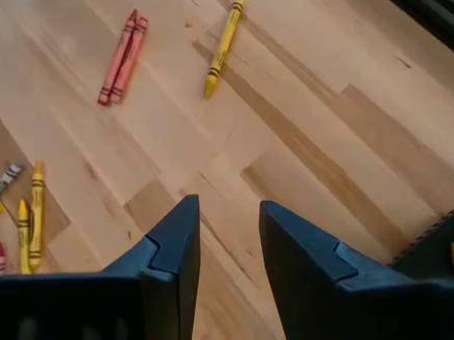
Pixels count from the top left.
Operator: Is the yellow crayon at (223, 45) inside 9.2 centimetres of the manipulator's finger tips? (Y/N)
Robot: N
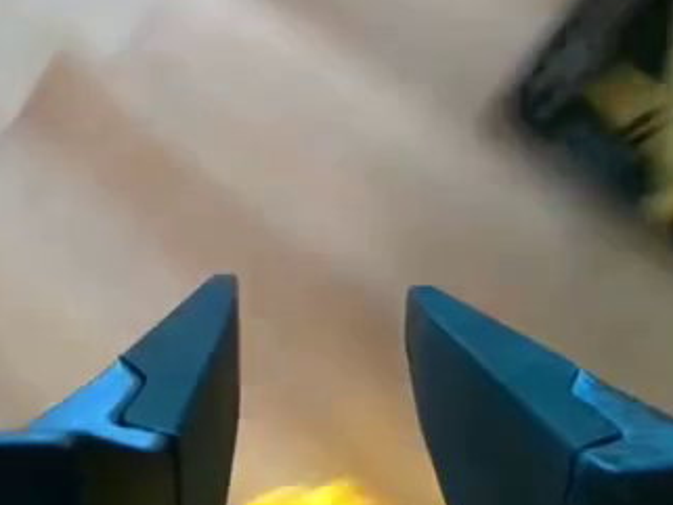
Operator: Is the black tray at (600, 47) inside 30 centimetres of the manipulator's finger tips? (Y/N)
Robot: Y
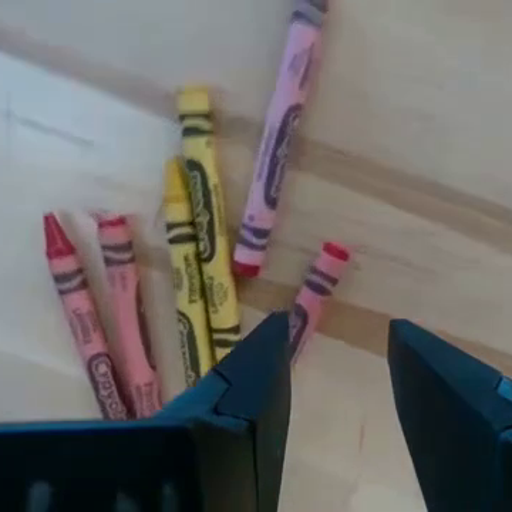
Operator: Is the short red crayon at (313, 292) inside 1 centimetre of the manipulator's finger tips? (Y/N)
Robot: N
